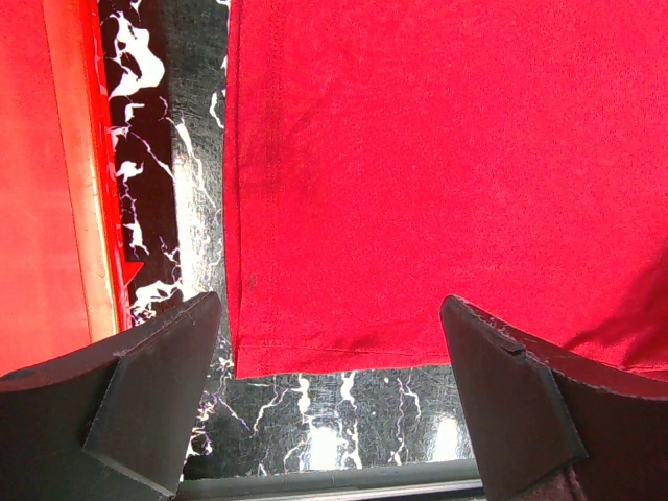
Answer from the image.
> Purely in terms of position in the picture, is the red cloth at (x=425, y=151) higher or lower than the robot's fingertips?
higher
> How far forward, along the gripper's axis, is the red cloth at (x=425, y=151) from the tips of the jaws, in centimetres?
14.4 centimetres
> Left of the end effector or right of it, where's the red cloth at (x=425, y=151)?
right
